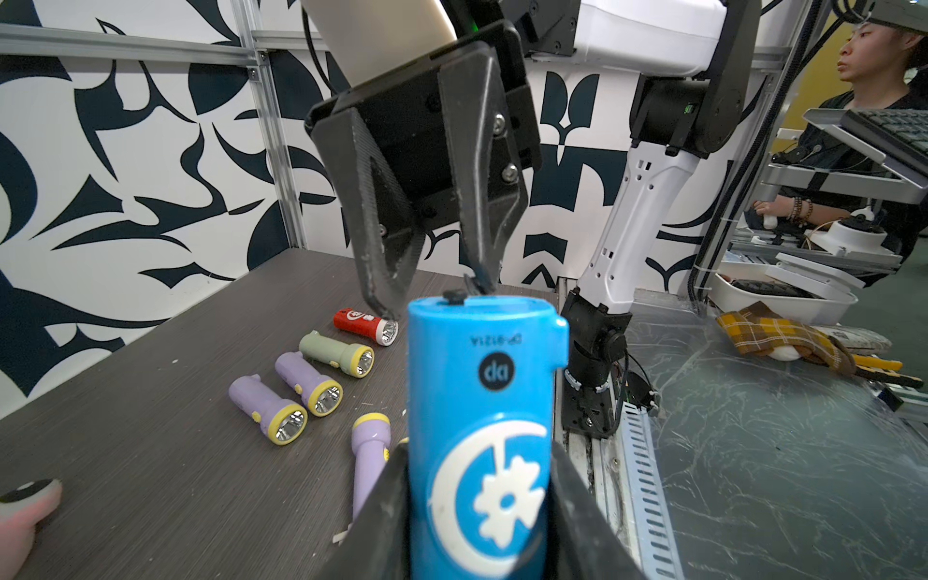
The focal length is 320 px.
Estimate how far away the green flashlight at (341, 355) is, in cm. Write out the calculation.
Real size ~ 12.6 cm
Opposite edges: (299, 343), (372, 365)
Size in pixels = sqrt((372 - 299)**2 + (365 - 343)**2) = 76 px
Depth = focal length * real size / size in pixels = 320 * 12.6 / 76 = 53.1 cm
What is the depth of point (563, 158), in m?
0.68
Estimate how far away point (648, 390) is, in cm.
51.0
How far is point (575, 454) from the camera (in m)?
0.42
